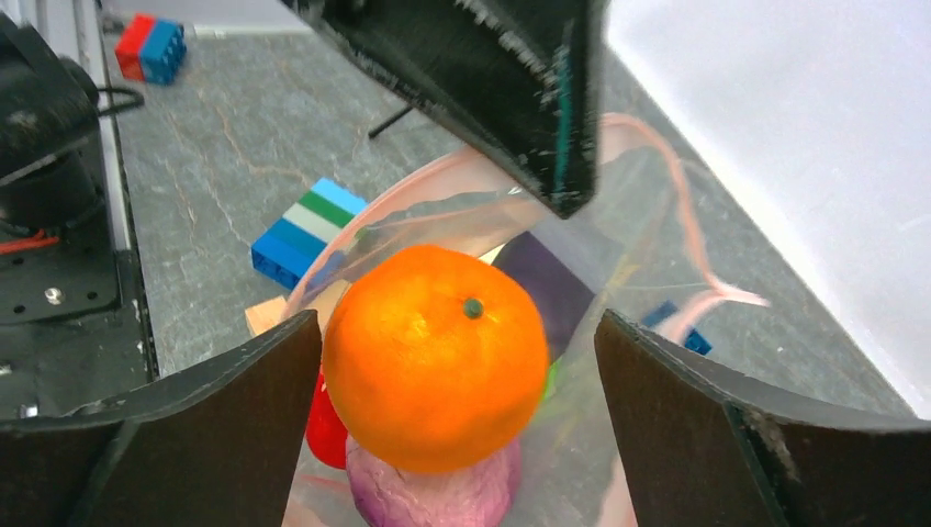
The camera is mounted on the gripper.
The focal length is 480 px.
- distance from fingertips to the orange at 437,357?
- approximately 0.9 in
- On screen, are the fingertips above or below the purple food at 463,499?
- above
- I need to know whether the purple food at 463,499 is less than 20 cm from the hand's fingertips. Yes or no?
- yes
